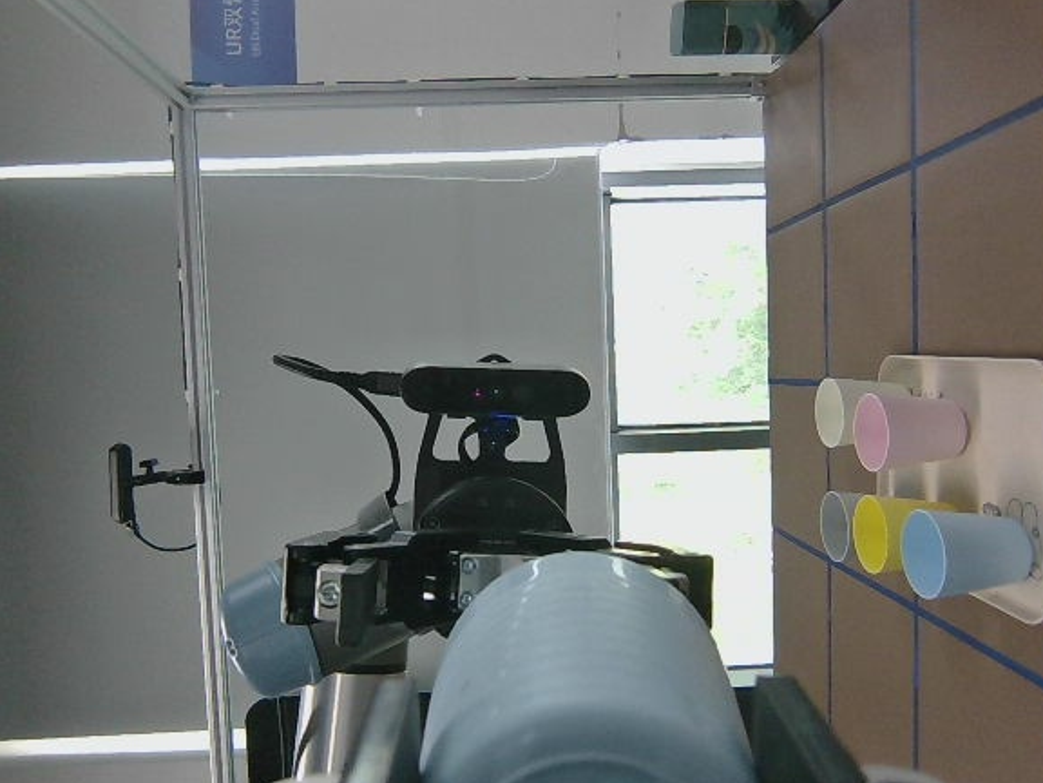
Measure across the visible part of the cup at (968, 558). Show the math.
Actual size ~ 6.5 cm
Edges: (968, 513), (968, 591)
Apparent size = 591 - 513 = 78 px
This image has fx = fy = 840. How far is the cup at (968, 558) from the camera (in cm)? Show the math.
Depth = focal length * actual size / apparent size = 840 * 6.5 / 78 = 70.0 cm
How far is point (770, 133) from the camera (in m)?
1.305
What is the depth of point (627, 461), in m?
2.592
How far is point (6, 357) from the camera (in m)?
2.378
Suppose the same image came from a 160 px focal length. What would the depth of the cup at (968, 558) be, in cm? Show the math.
Depth = focal length * actual size / apparent size = 160 * 6.5 / 78 = 13.3 cm
